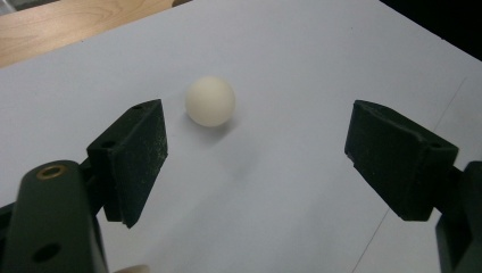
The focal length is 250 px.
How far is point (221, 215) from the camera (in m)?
0.17
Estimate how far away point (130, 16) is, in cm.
29.9
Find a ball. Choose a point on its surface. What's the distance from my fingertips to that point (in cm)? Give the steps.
Where the fingertips would meet: pixel (251, 125), depth ≈ 10.8 cm
Ball: pixel (210, 101), depth ≈ 18.2 cm
Ahead = object depth - fingertip depth = 18.2 - 10.8 = 7.4 cm
Right of the fingertips ≈ -2.7 cm
Down from the fingertips ≈ -2.1 cm
Distance = sqrt(ahead^2 + right^2 + down^2) = sqrt(7.4^2 + (-2.7)^2 + (-2.1)^2) = 8.2 cm
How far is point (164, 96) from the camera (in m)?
0.22
